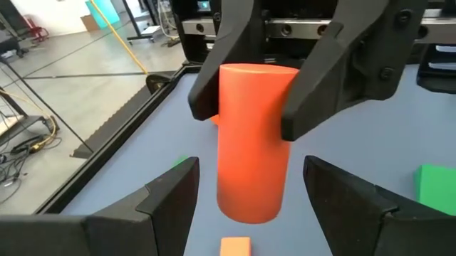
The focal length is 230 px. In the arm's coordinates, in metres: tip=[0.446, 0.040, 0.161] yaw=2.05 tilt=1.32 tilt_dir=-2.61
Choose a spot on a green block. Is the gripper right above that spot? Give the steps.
Green block: pixel (434, 177)
Spot straight below the gripper: (251, 170)
Offset right in the picture ~ 0.181 m
Offset up in the picture ~ 0.090 m (measured parallel to the ground, though from here the point appears below the landing spot)
Picture right, in the arm's axes = (cos(yaw), sin(yaw)) = (cos(2.05), sin(2.05)) = (-0.461, 0.887)
Picture up, in the arm's axes = (-sin(yaw), cos(yaw)) = (-0.887, -0.461)
Move = offset right * picture right + offset up * picture up = 0.181 * (-0.461, 0.887) + 0.090 * (-0.887, -0.461) = (-0.163, 0.119) m
Target = tip + move = (0.446, 0.040) + (-0.163, 0.119) = (0.283, 0.159) m
Distance to move = sqrt((-0.163)**2 + 0.119**2) = 0.202 m
Lined up (within 0.02 m)? 0.202 >= 0.02, so no
